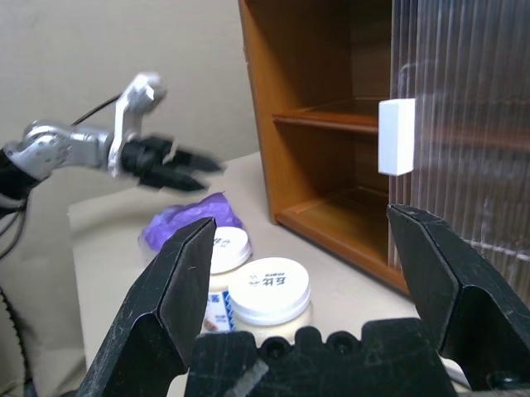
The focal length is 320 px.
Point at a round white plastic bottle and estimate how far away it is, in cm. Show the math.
Position in the image: (269, 291)
Endpoints: (231, 305), (310, 297)
Size in the image = √((310 − 231)² + (305 − 297)²) = 79 px
Physical size ≈ 4.9 cm
Depth = focal length × physical size / size in the image = 320 × 4.9 / 79 = 19.8 cm
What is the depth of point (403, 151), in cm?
25.5
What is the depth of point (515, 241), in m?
0.220
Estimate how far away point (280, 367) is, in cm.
5.7
